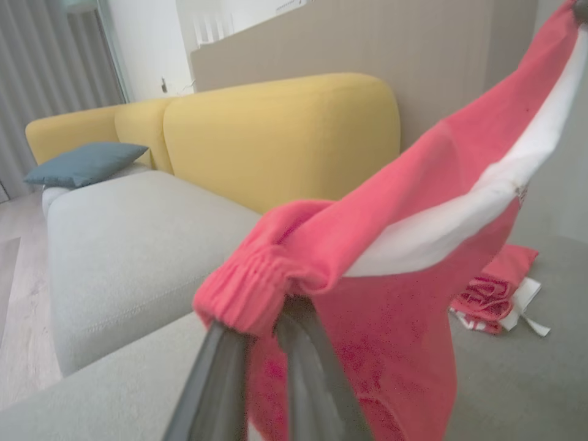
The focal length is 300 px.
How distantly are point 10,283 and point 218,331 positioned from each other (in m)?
1.797

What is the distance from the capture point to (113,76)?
3063mm

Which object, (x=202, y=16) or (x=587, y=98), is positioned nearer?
(x=587, y=98)

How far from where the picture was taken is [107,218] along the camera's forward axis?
2.864ft

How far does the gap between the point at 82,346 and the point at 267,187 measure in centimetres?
58.3

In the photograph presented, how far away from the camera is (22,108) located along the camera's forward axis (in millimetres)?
2612

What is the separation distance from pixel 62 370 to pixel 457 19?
1.072 meters

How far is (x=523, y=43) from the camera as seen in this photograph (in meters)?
0.690

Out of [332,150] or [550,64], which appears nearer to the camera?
[550,64]

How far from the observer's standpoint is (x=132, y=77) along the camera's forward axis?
8.597ft

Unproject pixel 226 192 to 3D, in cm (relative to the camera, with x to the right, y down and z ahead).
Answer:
(-24.8, -10.3, 109.1)

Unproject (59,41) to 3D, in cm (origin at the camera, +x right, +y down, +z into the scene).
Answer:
(-227.9, -176.5, 268.8)

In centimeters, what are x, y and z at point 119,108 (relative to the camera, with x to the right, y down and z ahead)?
(-142.3, -92.0, 233.4)

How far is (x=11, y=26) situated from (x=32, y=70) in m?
0.389

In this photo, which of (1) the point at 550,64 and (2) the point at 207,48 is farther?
(2) the point at 207,48

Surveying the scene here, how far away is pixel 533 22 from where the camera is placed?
67.8cm

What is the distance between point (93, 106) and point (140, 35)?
1311mm

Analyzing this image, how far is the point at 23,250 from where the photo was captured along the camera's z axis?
1567 millimetres

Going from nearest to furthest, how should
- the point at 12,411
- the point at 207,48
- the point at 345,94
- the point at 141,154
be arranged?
the point at 12,411, the point at 345,94, the point at 207,48, the point at 141,154

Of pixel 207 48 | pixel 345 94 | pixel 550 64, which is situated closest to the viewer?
pixel 550 64

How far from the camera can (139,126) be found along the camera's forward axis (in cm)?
175.8

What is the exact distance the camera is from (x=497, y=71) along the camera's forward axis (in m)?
0.685

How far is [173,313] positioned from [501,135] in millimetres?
575
